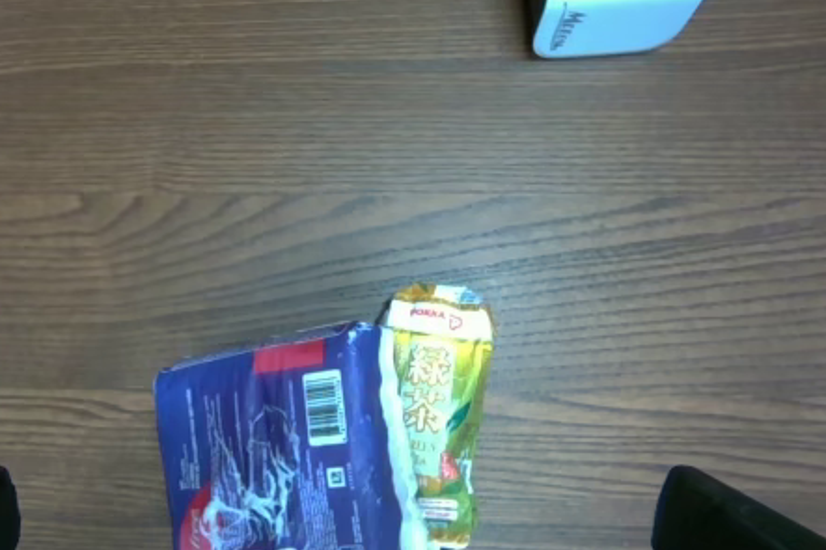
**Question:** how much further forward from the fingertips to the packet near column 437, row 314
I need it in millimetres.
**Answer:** ~219 millimetres

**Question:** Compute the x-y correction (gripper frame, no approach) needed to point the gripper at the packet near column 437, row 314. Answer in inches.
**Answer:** 2.4 inches to the right and 3.4 inches down

